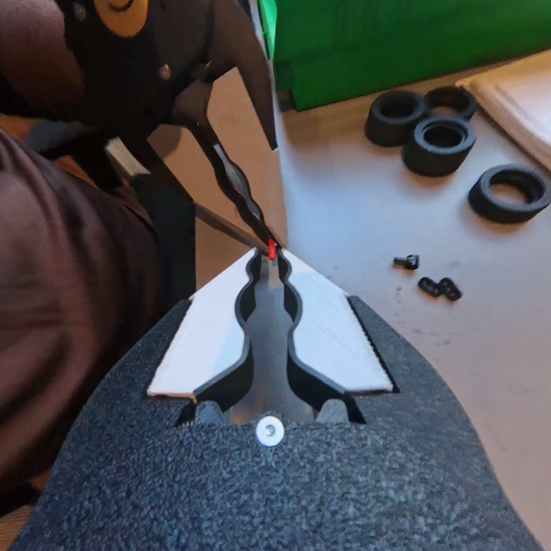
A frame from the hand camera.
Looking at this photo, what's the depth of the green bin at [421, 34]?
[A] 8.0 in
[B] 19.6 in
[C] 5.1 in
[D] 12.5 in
[A]
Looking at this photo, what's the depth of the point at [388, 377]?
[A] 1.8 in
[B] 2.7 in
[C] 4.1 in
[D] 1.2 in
[B]
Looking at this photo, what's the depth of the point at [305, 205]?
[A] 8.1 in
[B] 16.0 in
[A]
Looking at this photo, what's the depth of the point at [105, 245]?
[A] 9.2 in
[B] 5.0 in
[A]
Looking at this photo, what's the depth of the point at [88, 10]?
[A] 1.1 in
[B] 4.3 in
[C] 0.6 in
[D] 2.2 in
[B]
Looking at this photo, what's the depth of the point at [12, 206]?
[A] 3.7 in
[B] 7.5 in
[B]
